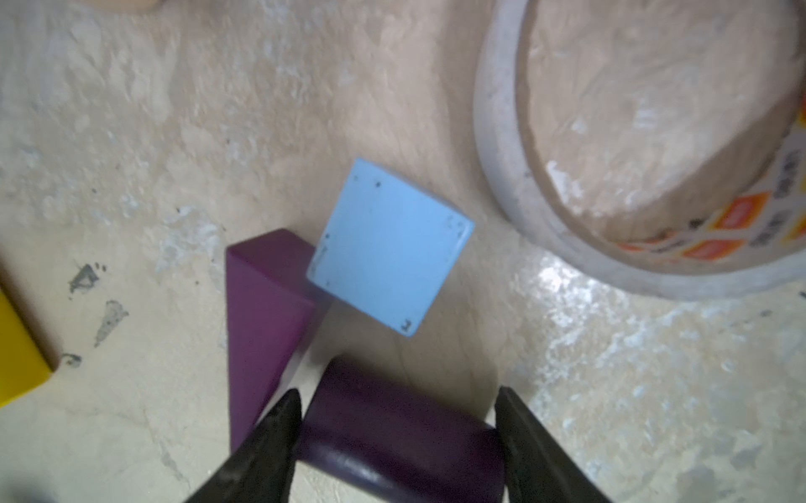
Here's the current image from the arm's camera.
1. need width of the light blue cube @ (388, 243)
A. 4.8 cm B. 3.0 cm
B
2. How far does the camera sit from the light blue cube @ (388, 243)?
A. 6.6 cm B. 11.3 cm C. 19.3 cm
A
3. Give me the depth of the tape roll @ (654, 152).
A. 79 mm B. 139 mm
A
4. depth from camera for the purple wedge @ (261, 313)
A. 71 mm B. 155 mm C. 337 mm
A
